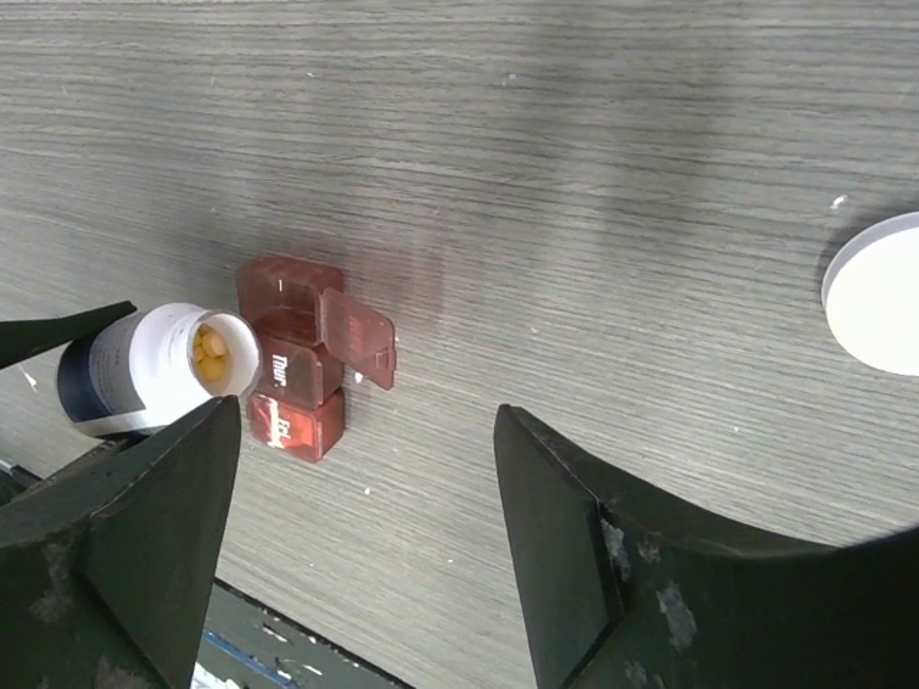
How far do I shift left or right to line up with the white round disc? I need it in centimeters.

13.0 centimetres to the right

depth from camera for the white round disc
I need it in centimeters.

around 14.8 centimetres

